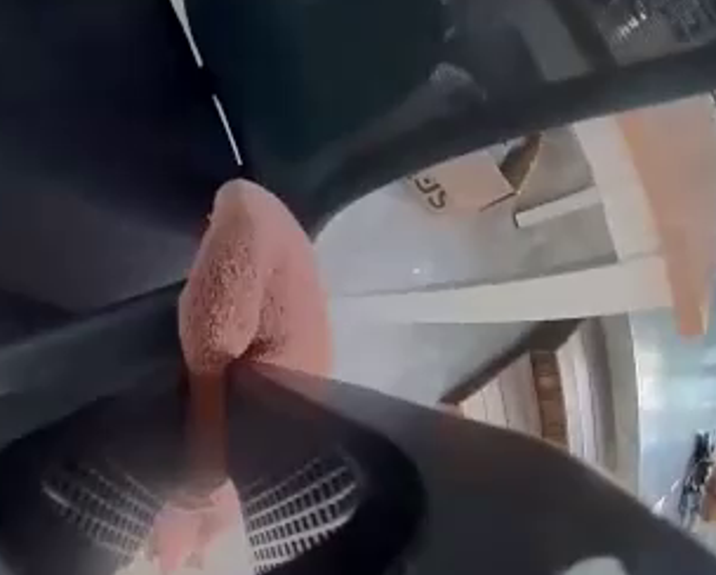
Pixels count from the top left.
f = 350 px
Is the spot at pixel 337,12 in front of the spot at pixel 173,43, as seen from the camera?
Answer: yes
Is the spot at pixel 305,166 in front of the spot at pixel 484,97, as seen from the camera?
Answer: no
How far from the camera would you say the spot at pixel 436,24 is (mm)?
Answer: 281 mm
Please tell me the depth of the spot at pixel 38,213 as seen from the camera. (in mm)
Answer: 259 mm
What's the depth to the spot at pixel 418,161 (mm)?
Answer: 312 mm
